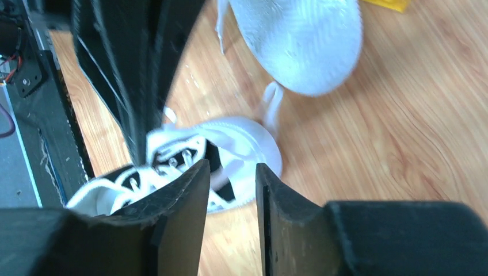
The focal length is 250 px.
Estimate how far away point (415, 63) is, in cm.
20.9
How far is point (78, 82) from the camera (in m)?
0.378
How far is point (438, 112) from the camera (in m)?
0.203
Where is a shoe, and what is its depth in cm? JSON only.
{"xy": [229, 140], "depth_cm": 23.2}
